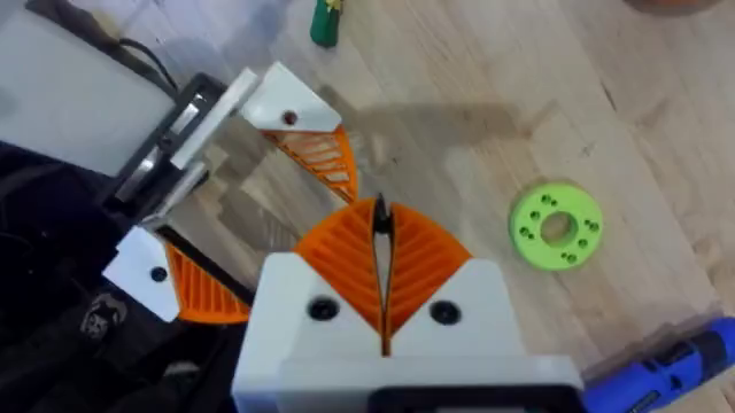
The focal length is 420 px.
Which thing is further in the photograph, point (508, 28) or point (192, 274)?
point (508, 28)

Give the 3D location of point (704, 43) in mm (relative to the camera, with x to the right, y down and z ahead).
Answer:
(315, -150, 398)

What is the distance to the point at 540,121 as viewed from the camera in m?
0.418

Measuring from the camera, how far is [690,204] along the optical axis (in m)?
0.432

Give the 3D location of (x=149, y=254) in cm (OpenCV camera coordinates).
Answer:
(-14.2, 3.4, 26.7)

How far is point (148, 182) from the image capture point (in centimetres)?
26.5

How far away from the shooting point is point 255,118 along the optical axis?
10.03 inches

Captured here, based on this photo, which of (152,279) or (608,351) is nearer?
(152,279)

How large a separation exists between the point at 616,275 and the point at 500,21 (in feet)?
0.961

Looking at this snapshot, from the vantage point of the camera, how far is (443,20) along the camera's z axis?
15.76 inches

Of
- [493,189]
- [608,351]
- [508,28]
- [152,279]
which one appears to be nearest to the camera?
[152,279]

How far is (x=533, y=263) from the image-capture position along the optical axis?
17.04 inches

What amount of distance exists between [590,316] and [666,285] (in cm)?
8.5

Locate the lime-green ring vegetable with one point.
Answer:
(556, 225)

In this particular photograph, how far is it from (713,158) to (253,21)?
47.7 cm

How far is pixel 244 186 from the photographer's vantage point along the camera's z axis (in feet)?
1.451

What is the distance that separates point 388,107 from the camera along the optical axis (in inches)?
16.51

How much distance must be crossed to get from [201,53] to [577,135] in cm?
38.2
